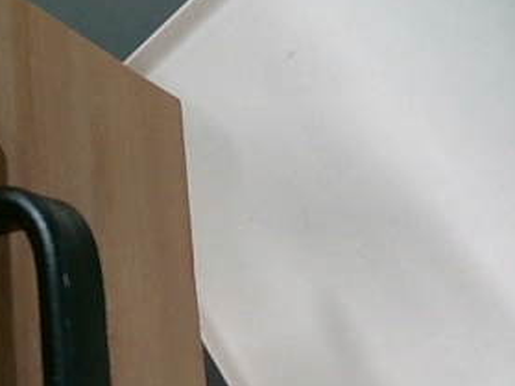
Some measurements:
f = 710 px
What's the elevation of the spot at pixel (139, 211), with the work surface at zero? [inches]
7.1

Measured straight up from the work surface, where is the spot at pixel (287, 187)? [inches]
0.0

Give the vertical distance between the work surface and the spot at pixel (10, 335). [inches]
9.6

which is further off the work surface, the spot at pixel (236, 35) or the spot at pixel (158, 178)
spot at pixel (158, 178)

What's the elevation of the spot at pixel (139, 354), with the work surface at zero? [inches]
7.5

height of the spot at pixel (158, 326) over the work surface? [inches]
7.1

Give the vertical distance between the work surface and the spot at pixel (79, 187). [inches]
8.2

